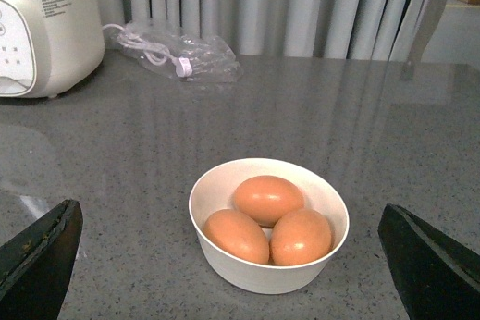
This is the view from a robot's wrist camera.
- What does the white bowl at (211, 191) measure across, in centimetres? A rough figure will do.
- 11 centimetres
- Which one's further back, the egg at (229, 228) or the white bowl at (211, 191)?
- the white bowl
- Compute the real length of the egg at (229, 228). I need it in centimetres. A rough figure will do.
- 5 centimetres
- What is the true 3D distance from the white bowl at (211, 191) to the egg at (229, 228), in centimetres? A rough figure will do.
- 5 centimetres
